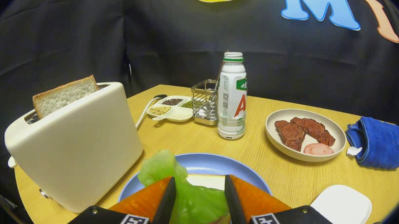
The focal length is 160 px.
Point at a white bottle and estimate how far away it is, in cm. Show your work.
Pixel: (232, 97)
Endpoints: (217, 95), (246, 96)
Size in the image = √((246 - 217)² + (96 - 95)²) = 29 px
True size ≈ 6.0 cm
Depth = focal length · true size / size in the image = 160 · 6.0 / 29 = 33.1 cm
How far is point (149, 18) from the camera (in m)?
0.696
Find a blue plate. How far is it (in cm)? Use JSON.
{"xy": [246, 176], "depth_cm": 22.2}
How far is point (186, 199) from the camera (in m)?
0.118
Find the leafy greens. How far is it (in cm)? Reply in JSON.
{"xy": [187, 195], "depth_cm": 12.3}
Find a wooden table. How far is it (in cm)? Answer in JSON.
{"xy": [273, 162], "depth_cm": 27.7}
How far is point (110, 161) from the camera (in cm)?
21.4
